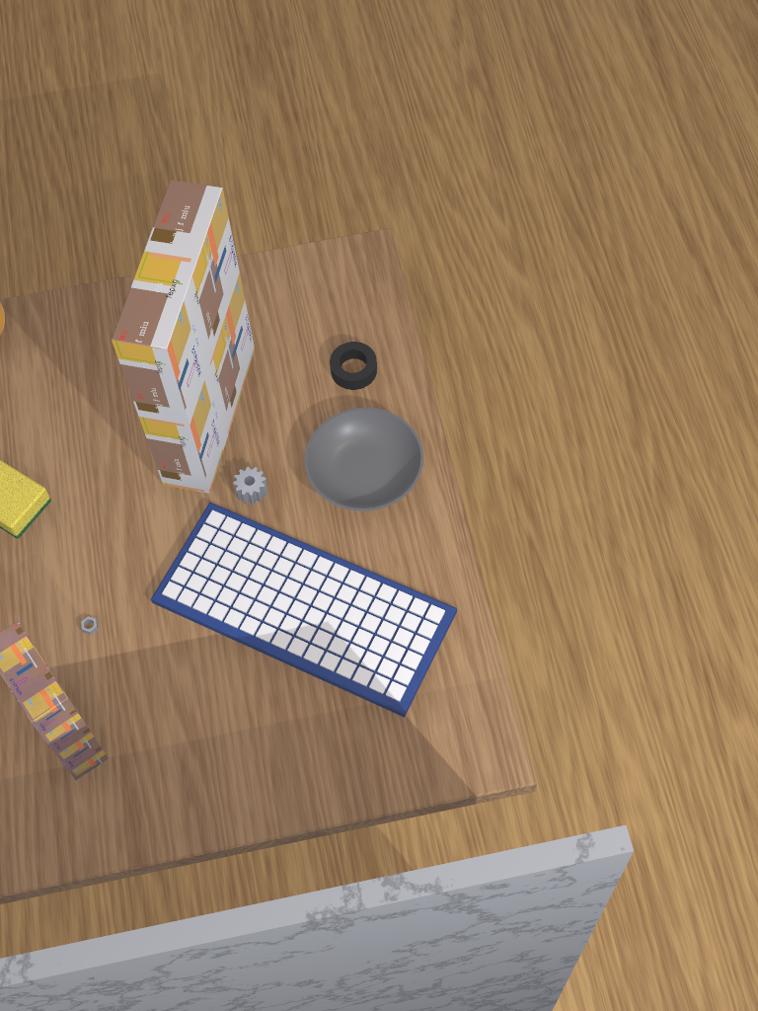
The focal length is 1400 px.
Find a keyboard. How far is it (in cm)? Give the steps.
Pixel: (306, 608)
Opposite edges: (181, 549), (431, 663)
Apparent size = √((431 - 181)² + (663 - 549)²) = 275 px
Physical size ≈ 30.1 cm
Depth = focal length · physical size / apparent size = 1400 · 30.1 / 275 = 153.2 cm
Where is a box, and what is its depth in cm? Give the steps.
Pixel: (47, 703)
Opposite edges: (25, 714), (62, 689)
Apparent size = √((62 - 25)² + (714 - 689)²) = 45 px
Physical size ≈ 3.9 cm
Depth = focal length · physical size / apparent size = 1400 · 3.9 / 45 = 121.3 cm
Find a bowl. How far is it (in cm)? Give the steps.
Pixel: (363, 459)
Opposite edges: (305, 459), (422, 459)
Apparent size = 422 - 305 = 117 px
Physical size ≈ 13.1 cm
Depth = focal length · physical size / apparent size = 1400 · 13.1 / 117 = 156.8 cm
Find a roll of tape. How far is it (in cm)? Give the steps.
Pixel: (350, 353)
Opposite edges: (330, 365), (376, 365)
Apparent size = 376 - 330 = 46 px
Physical size ≈ 5.4 cm
Depth = focal length · physical size / apparent size = 1400 · 5.4 / 46 = 164.3 cm
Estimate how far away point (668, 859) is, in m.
2.040
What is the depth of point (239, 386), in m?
1.620
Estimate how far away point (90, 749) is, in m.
1.391
